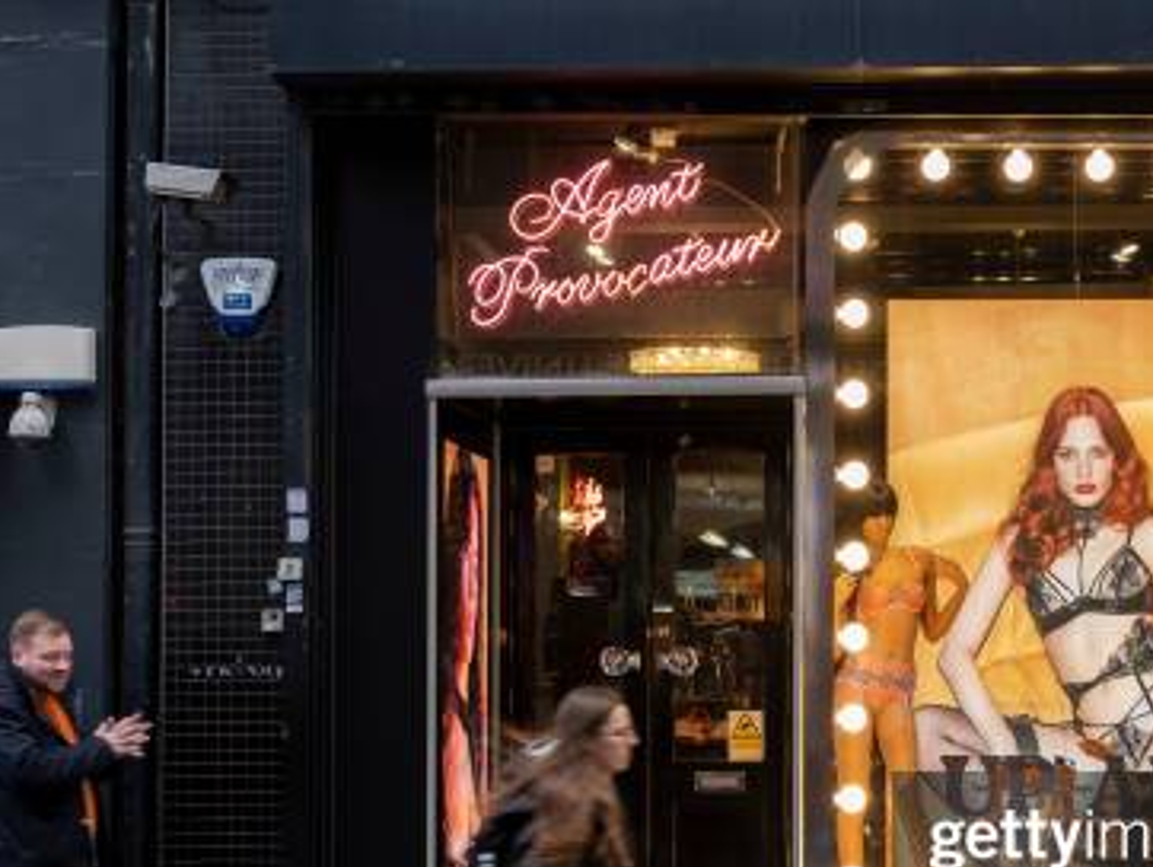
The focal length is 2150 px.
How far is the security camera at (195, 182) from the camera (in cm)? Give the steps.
Endpoints: (143, 178), (235, 189)
Physical size ≈ 36.5 cm
Apparent size = √((235 − 143)² + (189 − 178)²) = 93 px
Depth = focal length × physical size ÷ apparent size = 2150 × 36.5 ÷ 93 = 843.8 cm
